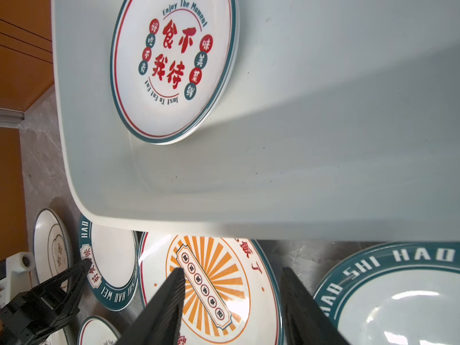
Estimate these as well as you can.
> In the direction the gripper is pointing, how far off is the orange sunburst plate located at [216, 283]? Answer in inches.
3.2 inches
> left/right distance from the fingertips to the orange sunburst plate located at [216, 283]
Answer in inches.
left 0.6 inches
